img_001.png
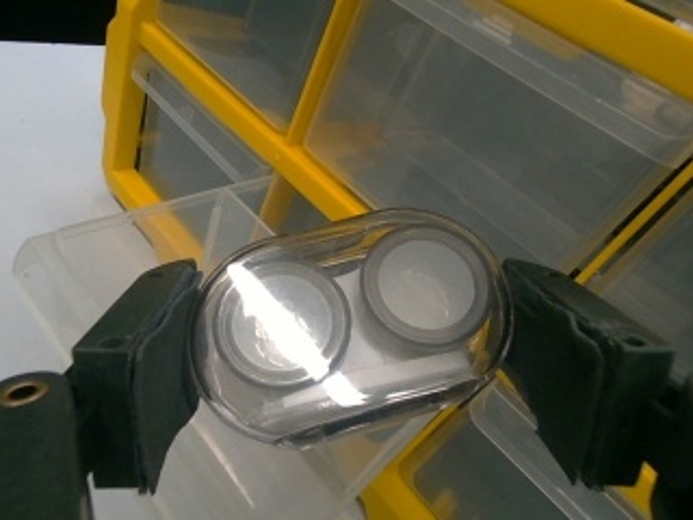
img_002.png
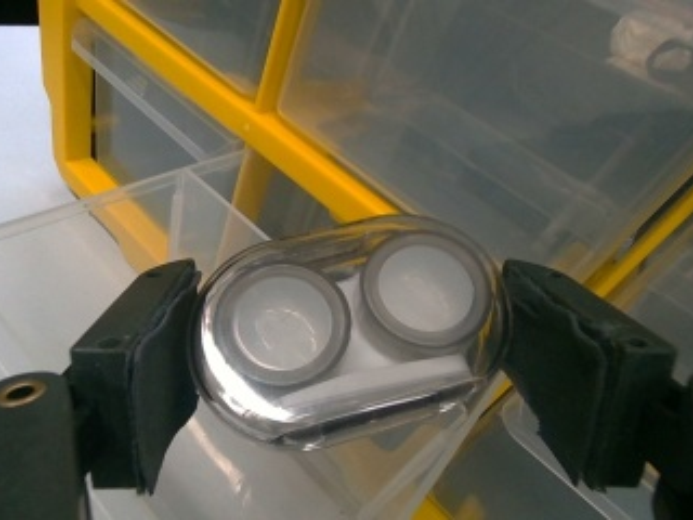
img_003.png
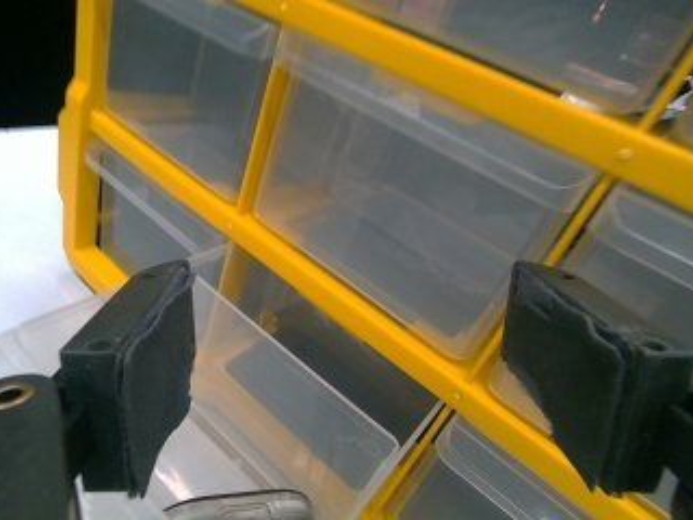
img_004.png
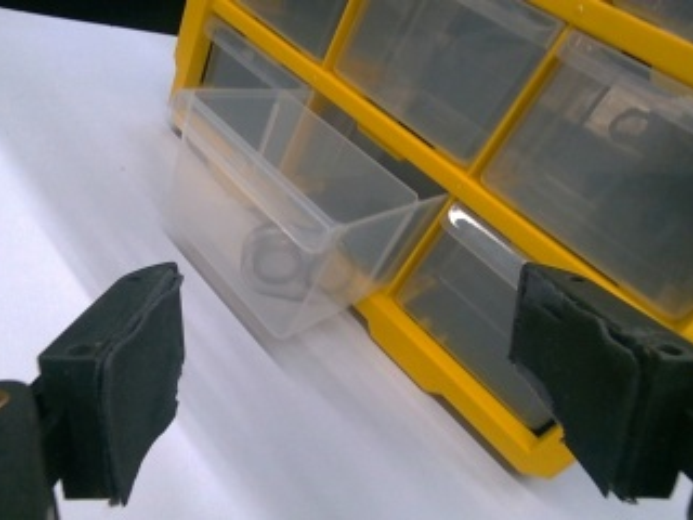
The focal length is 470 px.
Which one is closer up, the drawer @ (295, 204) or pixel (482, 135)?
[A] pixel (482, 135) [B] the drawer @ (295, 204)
B
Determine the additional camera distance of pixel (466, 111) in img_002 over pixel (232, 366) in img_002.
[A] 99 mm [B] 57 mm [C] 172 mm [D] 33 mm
B
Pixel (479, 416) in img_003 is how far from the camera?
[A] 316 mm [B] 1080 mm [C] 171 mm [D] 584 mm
C
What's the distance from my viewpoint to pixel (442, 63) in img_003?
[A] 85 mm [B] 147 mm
B
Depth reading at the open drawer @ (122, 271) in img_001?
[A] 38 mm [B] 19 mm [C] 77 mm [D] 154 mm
D
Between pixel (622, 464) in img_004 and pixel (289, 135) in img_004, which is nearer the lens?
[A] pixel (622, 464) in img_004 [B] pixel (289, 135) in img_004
A
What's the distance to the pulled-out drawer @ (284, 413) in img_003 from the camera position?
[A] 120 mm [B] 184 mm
B
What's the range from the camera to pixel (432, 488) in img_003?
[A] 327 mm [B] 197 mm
B
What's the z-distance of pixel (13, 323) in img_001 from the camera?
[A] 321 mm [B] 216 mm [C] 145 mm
B
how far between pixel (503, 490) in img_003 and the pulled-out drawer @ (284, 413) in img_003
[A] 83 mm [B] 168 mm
A
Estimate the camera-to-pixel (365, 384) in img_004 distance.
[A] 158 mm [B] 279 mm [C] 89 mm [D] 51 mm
B
